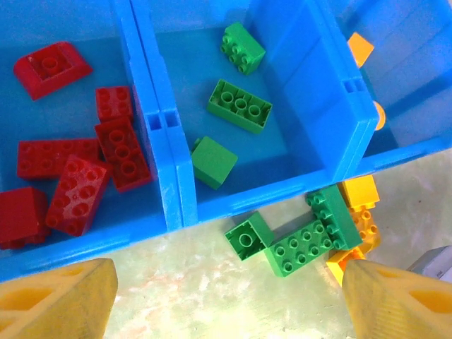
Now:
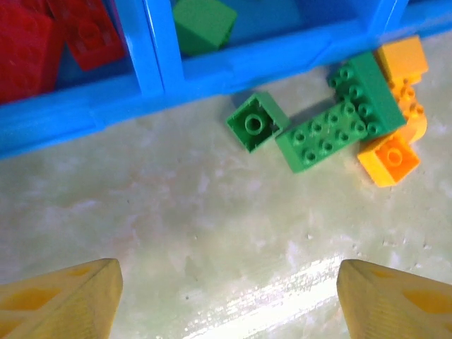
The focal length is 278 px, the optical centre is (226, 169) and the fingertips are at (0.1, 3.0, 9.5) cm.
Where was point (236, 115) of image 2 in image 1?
[233, 232]
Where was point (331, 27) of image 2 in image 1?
[305, 176]
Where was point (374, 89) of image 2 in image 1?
[338, 214]
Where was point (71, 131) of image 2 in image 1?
[110, 249]
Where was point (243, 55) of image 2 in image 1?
[241, 200]
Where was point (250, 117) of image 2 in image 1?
[243, 235]
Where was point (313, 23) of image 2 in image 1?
[295, 161]
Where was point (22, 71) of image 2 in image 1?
[79, 203]
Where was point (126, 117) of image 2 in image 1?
[151, 236]
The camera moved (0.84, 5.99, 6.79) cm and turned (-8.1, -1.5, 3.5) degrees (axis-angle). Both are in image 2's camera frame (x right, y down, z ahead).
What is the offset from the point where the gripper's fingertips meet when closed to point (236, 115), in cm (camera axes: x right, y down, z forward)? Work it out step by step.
Match in image 1: (233, 232)
Lens distortion: small
Corrected for the turn = (233, 232) rotated by (8.1, 1.5, -3.5) degrees = (243, 191)
Parallax in y = 191 - 115 = 76 px
Pixels from centre = 191 - 169 = 22 px
Depth = (focal length * move down - pixels from centre * move ahead) / parallax = (278 * 5.99 - 22 * 6.79) / 76 = (1665.22 - 149.38) / 76 = 1515.84 / 76 = 19.9 cm
Right of the camera = (x - centre x) * depth / focal length = (236 - 226) * 19.9 / 278 = 0.7 cm
Down from the camera = (y - centre y) * depth / focal length = (115 - 169) * 19.9 / 278 = -3.9 cm
From the fingertips = (right, down, depth) - fingertips = (0.7, -3.9, 19.9) - (0.1, 3.0, 9.5) = (0.6, -6.9, 10.4) cm
Between the fingers? no
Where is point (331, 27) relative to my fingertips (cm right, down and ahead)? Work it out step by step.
Match in image 1: (305, 176)
Lens distortion: small
Corrected for the turn = (305, 176) rotated by (8.1, 1.5, -3.5) degrees = (313, 131)
Parallax in y = 131 - 27 = 104 px
Pixels from centre = 131 - 169 = -38 px
Depth = (focal length * move down - pixels from centre * move ahead) / parallax = (278 * 5.99 - (-38) * 6.79) / 104 = (1665.22 - (-258.02)) / 104 = 1923.24 / 104 = 18.5 cm
Right of the camera = (x - centre x) * depth / focal length = (331 - 226) * 18.5 / 278 = 7.0 cm
Down from the camera = (y - centre y) * depth / focal length = (27 - 169) * 18.5 / 278 = -9.4 cm
From the fingertips = (right, down, depth) - fingertips = (7.0, -9.4, 18.5) - (0.1, 3.0, 9.5) = (6.9, -12.4, 9.0) cm
Between the fingers? no
